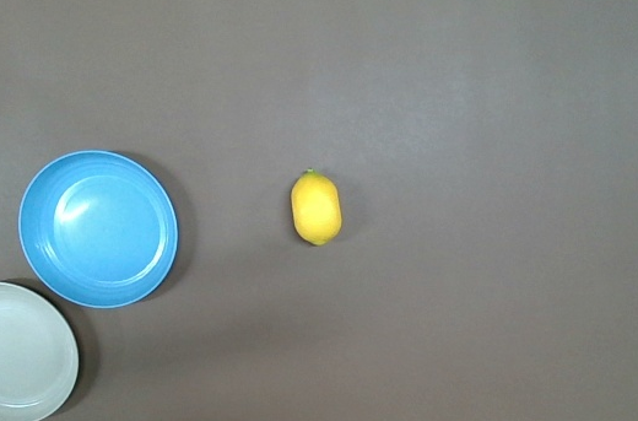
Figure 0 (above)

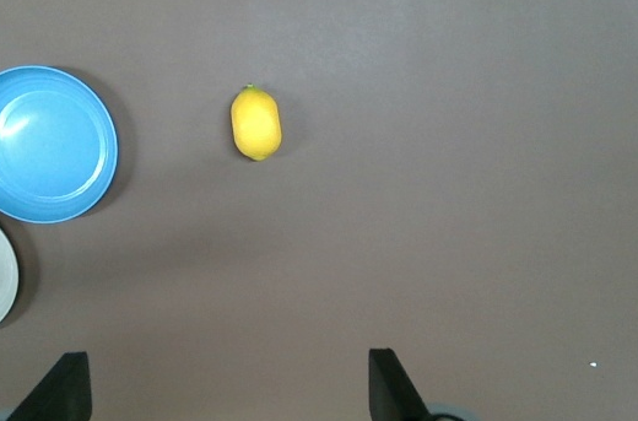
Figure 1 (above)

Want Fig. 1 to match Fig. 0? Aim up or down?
up
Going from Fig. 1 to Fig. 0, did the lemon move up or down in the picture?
down
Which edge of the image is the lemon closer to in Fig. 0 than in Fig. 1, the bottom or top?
bottom
